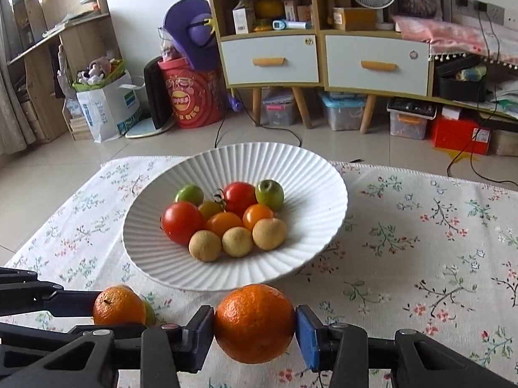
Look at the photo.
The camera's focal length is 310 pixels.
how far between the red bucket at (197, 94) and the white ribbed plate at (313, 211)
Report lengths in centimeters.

117.5cm

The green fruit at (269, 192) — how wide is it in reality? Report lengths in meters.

0.028m

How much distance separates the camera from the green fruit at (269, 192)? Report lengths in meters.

0.276m

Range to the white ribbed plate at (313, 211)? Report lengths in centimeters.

27.0cm

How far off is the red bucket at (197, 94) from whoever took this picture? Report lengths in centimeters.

123.1cm

